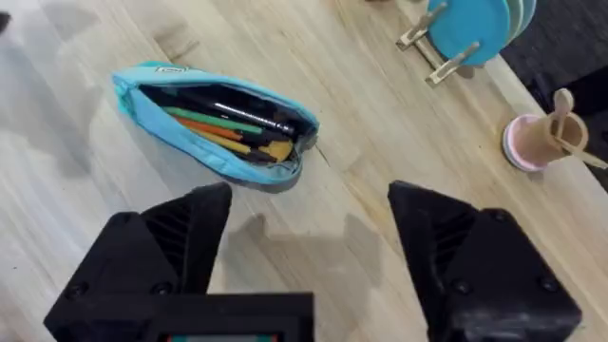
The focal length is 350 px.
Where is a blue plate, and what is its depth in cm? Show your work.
Pixel: (473, 20)
Opposite edges: (429, 32), (508, 32)
Size in pixels = 508 - 429 = 79 px
True size ≈ 10.4 cm
Distance = focal length * true size / size in pixels = 350 * 10.4 / 79 = 46.1 cm
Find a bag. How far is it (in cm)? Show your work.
Pixel: (144, 84)
Opposite edges: (113, 81), (300, 153)
Size in pixels = sqrt((300 - 113)^2 + (153 - 81)^2) = 200 px
True size ≈ 21.6 cm
Distance = focal length * true size / size in pixels = 350 * 21.6 / 200 = 37.8 cm
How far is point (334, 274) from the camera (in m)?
0.44
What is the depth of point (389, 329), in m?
0.43
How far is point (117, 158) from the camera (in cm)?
42.1
